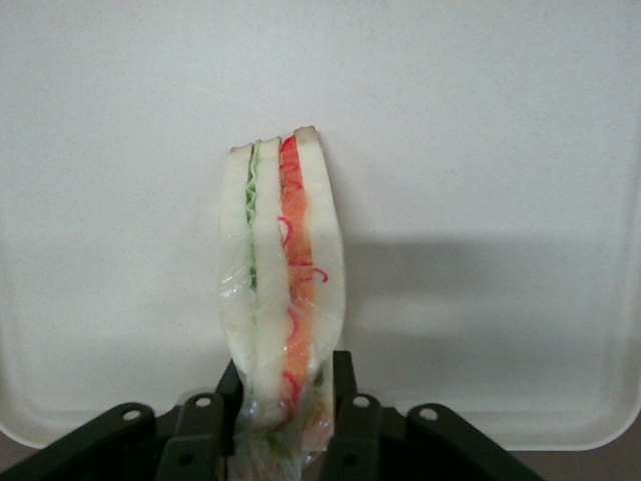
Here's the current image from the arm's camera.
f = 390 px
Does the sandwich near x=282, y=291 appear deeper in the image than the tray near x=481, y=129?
no
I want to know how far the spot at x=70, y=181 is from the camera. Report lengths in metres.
0.211m
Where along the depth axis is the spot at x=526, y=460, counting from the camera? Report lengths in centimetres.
23.9cm
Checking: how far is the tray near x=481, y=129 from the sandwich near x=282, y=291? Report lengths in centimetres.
13.7cm
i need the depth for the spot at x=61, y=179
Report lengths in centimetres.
21.1cm
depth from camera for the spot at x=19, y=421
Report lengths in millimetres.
237mm
